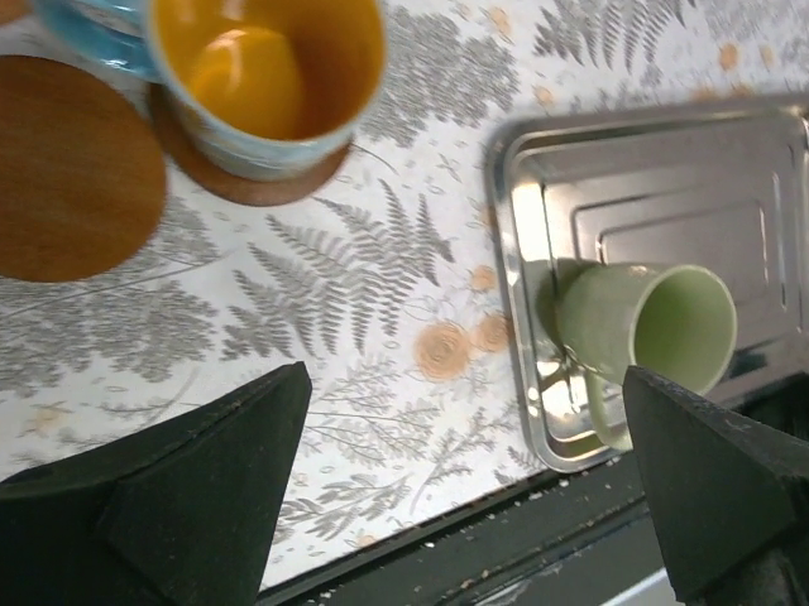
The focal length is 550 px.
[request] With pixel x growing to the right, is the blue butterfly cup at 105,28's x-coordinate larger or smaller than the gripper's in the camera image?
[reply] smaller
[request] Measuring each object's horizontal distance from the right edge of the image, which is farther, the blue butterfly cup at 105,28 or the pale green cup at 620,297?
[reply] the blue butterfly cup
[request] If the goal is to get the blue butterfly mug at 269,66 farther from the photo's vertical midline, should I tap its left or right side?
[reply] right
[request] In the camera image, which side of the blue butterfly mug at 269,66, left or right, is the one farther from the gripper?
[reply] left
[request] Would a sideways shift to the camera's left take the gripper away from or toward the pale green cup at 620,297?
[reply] away from
